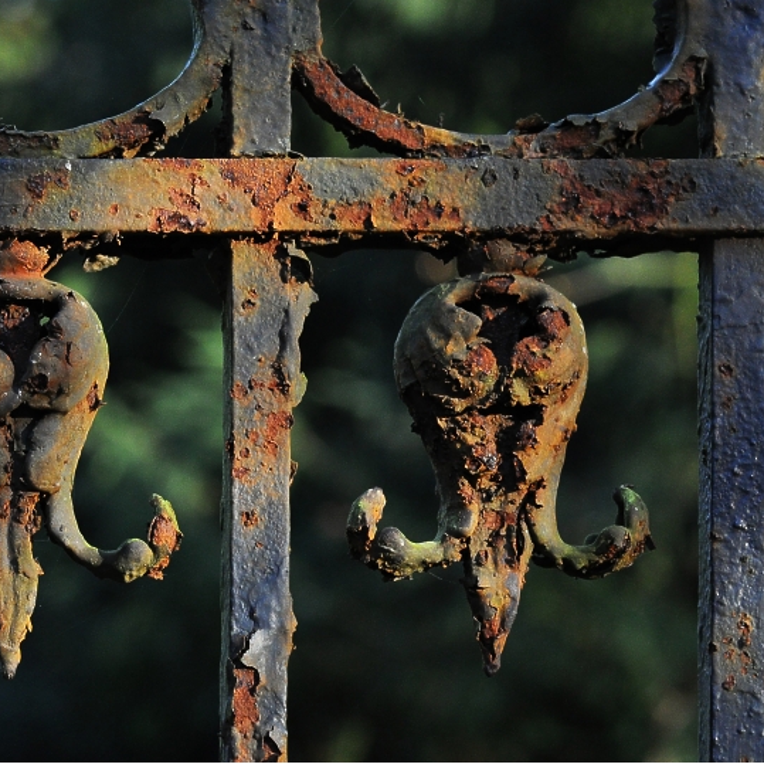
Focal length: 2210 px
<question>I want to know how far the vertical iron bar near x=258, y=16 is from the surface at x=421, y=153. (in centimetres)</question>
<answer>Approx. 6.3 cm</answer>
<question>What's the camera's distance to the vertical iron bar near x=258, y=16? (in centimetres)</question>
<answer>Approx. 65.2 cm</answer>
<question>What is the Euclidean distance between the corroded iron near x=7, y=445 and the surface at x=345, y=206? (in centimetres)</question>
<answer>Approx. 12.0 cm</answer>
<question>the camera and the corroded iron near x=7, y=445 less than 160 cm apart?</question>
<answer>Yes</answer>
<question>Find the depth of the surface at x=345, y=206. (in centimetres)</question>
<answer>Approx. 64.3 cm</answer>
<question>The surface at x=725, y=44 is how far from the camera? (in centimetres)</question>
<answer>Approx. 65.8 cm</answer>
